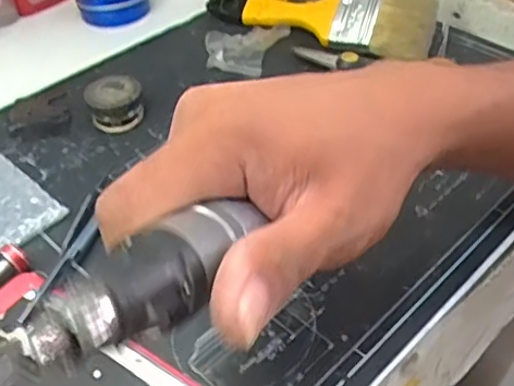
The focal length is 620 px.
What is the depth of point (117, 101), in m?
0.420
